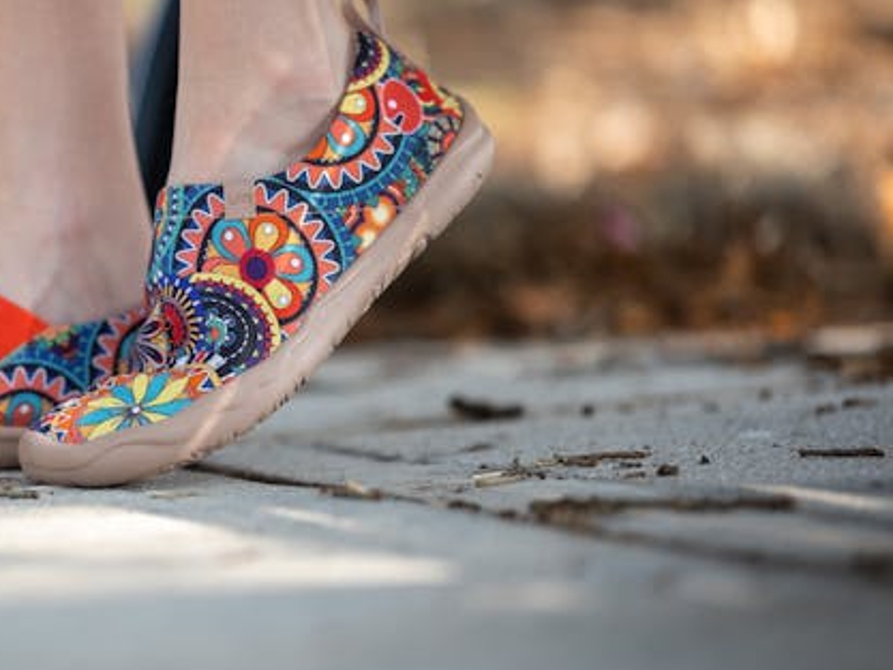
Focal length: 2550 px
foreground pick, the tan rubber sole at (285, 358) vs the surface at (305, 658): the surface at (305, 658)
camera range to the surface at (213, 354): 1.11 m
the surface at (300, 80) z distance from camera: 1.15 m
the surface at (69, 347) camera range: 1.21 m
